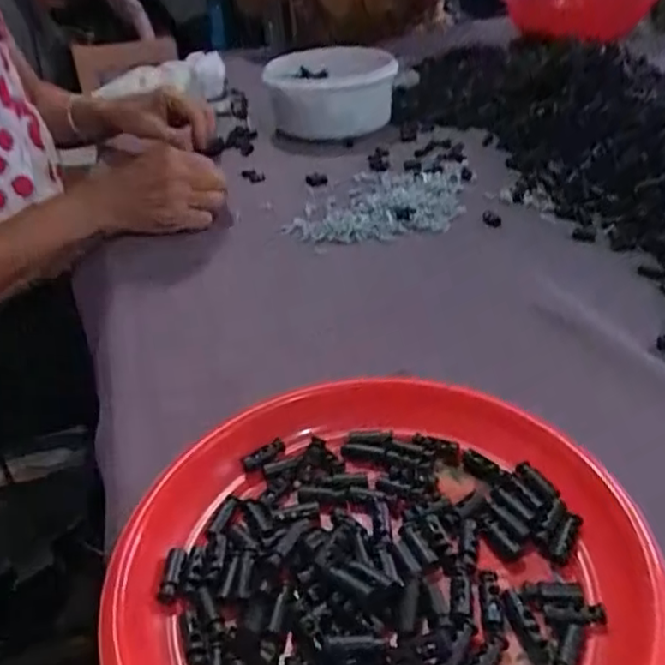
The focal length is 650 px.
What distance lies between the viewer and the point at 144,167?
739mm

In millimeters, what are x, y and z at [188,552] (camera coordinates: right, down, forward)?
(-68, 105, 312)

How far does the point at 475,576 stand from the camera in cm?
28.8

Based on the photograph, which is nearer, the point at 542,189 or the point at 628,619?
the point at 628,619

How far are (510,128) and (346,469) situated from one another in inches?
21.74

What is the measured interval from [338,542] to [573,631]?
0.103 metres

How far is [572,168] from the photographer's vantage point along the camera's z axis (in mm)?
600

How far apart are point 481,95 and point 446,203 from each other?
31.9 cm

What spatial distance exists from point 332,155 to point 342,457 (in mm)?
495

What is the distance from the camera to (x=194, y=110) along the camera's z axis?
726mm

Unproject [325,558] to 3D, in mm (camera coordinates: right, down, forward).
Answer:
(-3, 100, 291)

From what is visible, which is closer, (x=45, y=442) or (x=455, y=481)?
(x=455, y=481)

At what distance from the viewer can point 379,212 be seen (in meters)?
0.615

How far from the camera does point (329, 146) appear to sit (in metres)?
0.776

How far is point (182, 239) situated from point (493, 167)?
324 mm

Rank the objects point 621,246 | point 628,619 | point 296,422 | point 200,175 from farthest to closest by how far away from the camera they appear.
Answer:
point 200,175 → point 621,246 → point 296,422 → point 628,619

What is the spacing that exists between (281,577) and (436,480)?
0.307 feet

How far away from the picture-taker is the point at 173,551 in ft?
1.008

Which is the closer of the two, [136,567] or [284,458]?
[136,567]

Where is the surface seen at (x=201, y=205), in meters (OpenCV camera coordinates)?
(-0.121, -0.118, 0.607)

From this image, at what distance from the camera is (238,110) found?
94.7cm

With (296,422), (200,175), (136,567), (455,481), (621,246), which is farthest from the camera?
(200,175)

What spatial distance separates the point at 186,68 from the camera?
0.972m
